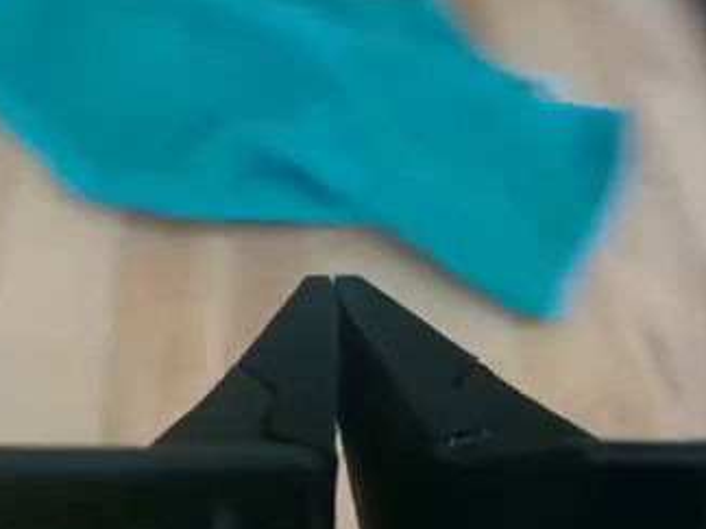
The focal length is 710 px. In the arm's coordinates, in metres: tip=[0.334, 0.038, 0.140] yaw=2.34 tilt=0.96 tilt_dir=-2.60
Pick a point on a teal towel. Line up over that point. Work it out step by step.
Teal towel: pixel (238, 77)
Where the gripper would land: (151, 479)
Error right in the picture ≈ 0.024 m
Error up in the picture ≈ 0.173 m
Picture right, in the arm's axes = (cos(yaw), sin(yaw)) = (cos(2.34), sin(2.34)) = (-0.696, 0.718)
Picture up, in the arm's axes = (-sin(yaw), cos(yaw)) = (-0.718, -0.696)
Move = error right × picture right + error up × picture up = 0.024 × (-0.696, 0.718) + 0.173 × (-0.718, -0.696) = (-0.141, -0.103) m
Goal = tip + move = (0.334, 0.038) + (-0.141, -0.103) = (0.193, -0.065) m
Distance to move = √((-0.141)² + (-0.103)²) = 0.175 m
Lined up before the move (within 0.02 m)? 0.175 ≥ 0.02, so no
